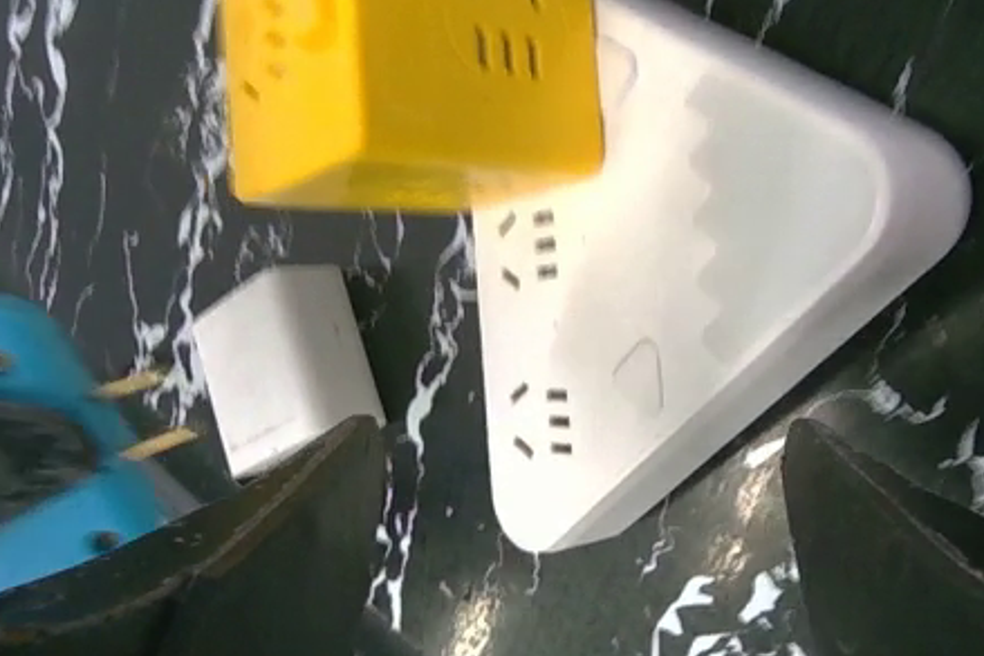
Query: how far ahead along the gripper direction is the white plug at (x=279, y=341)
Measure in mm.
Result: The white plug at (x=279, y=341) is 92 millimetres ahead.
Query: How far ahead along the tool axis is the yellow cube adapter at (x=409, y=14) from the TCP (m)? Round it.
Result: About 0.06 metres, forward only.
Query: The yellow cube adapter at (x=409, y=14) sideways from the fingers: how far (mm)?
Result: Looks like 31 millimetres to the left.
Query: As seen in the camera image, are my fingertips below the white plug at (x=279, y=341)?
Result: Yes.
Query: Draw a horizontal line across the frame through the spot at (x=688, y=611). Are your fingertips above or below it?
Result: In the frame, the fingertips are above the spot at (x=688, y=611).
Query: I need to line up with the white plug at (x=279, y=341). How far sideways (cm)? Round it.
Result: 10 centimetres to the left, approximately.
